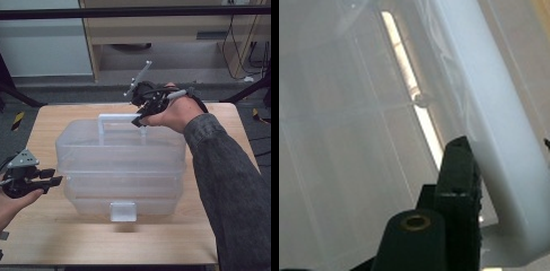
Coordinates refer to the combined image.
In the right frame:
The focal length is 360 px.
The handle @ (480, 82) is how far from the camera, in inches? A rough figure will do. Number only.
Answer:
4
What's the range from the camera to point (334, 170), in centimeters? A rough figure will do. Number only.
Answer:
34
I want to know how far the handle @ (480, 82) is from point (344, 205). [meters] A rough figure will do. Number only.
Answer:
0.26
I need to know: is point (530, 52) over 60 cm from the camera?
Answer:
nope
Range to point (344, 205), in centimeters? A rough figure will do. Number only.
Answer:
34
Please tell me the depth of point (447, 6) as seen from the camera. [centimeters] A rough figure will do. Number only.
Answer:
10
